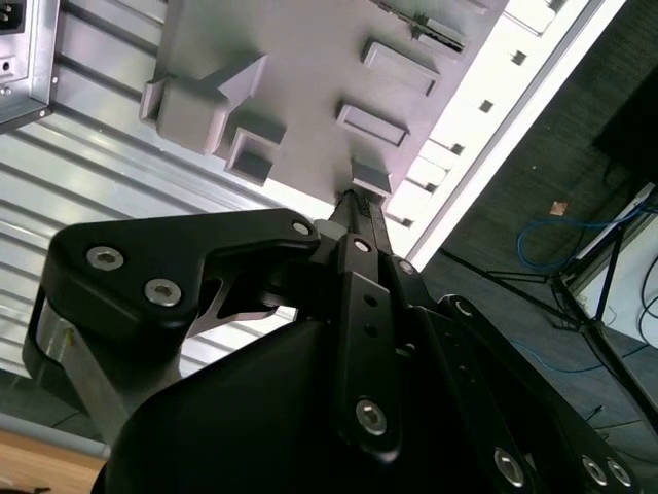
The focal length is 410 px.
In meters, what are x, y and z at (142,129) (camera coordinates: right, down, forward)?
(-0.157, -0.097, 0.343)

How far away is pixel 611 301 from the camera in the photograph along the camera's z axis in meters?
1.292

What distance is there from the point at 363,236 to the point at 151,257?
0.074 meters

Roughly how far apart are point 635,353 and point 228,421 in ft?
6.554

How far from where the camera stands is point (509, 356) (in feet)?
0.357

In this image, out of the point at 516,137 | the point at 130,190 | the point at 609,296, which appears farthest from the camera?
the point at 609,296

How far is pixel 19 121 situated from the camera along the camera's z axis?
29.9 cm

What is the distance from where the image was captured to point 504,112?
0.323 meters

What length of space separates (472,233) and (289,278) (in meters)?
1.313

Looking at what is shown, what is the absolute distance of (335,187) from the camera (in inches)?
14.07

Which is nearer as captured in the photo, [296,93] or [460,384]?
[460,384]

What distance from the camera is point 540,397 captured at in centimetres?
9.5

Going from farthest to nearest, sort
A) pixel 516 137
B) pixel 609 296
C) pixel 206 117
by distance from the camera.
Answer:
1. pixel 609 296
2. pixel 516 137
3. pixel 206 117

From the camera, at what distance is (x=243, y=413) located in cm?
6.3

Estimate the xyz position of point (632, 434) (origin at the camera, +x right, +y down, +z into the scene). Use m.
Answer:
(1.416, 0.888, 1.871)

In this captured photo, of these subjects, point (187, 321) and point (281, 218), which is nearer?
point (187, 321)

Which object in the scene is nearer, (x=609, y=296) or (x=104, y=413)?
(x=104, y=413)

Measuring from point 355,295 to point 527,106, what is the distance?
297mm

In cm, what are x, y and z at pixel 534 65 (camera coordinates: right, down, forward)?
(15.6, -13.5, 30.5)

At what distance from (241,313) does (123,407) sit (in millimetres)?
47

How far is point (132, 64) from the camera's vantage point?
1.040ft

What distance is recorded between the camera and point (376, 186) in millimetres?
315

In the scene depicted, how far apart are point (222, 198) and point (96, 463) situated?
79.5 cm
